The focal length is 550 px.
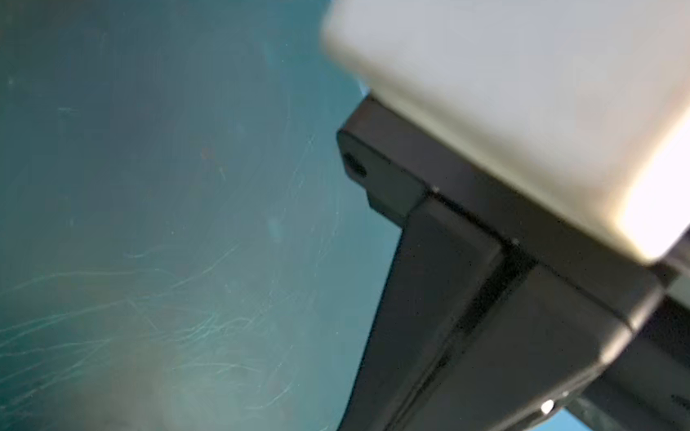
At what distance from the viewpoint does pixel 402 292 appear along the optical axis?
12.4 centimetres

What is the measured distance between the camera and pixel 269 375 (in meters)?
0.206

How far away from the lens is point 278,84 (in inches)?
12.28

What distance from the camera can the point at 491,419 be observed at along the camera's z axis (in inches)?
4.43

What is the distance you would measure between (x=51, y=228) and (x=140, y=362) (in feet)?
0.133

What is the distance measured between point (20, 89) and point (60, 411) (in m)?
0.076

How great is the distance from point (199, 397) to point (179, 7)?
0.147m

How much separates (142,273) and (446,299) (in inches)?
3.56

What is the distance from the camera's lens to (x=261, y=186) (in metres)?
0.254

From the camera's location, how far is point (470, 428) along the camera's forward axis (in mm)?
114

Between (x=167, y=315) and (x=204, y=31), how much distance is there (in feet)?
0.428

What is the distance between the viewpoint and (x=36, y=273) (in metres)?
0.122

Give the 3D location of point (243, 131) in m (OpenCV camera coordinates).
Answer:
(-0.046, -0.033, 0.253)

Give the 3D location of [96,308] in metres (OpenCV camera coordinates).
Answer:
(-0.065, 0.023, 0.136)

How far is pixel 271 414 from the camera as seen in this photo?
199mm

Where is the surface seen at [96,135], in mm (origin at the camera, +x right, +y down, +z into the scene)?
(-72, -21, 159)

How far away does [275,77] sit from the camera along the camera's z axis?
0.312m
